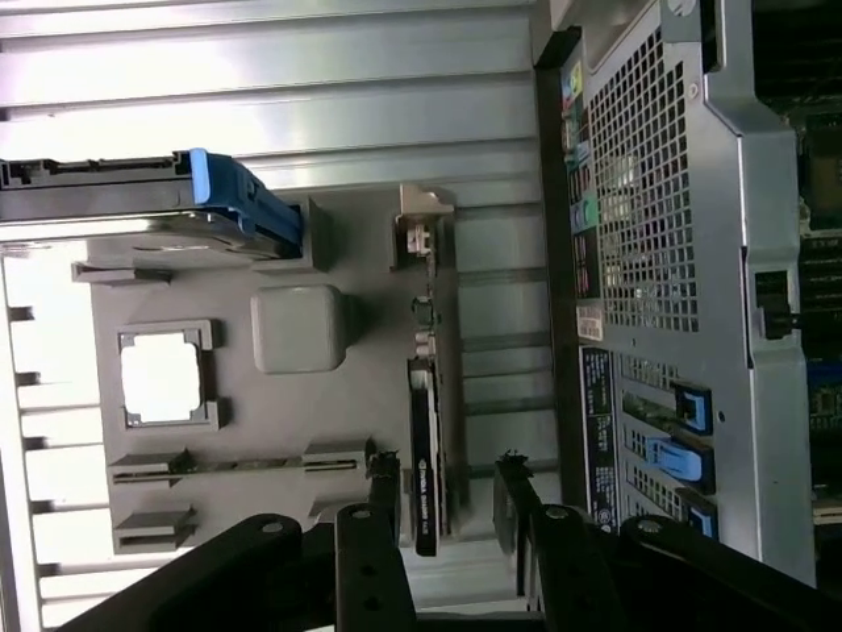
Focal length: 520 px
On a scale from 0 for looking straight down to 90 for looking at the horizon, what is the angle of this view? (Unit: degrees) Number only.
2
